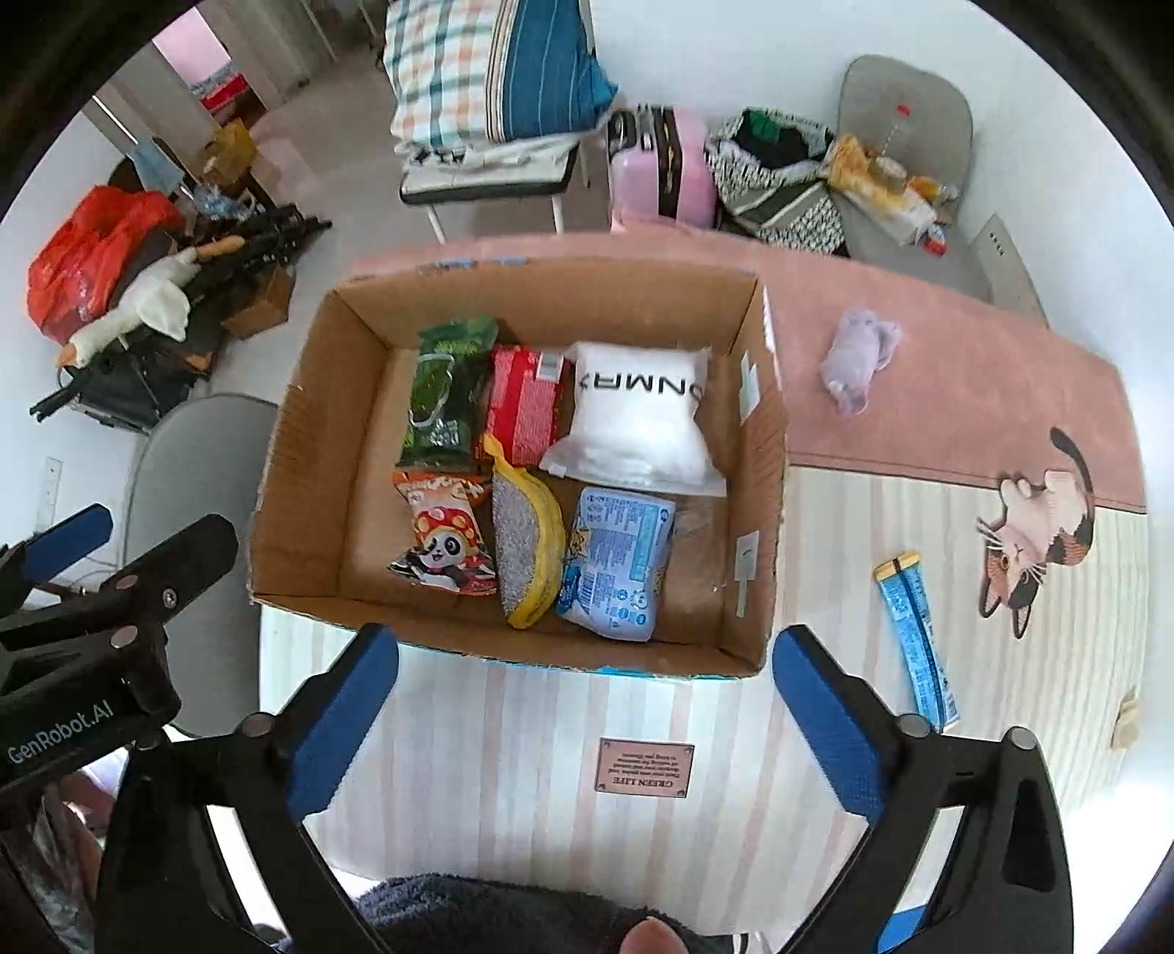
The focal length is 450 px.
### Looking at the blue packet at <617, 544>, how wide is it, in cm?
about 7.0 cm

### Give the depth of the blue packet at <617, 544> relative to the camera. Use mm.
about 287 mm

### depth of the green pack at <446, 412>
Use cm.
about 32.4 cm

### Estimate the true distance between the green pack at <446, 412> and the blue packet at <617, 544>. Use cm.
about 16.0 cm

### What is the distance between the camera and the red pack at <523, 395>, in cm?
about 33.0 cm

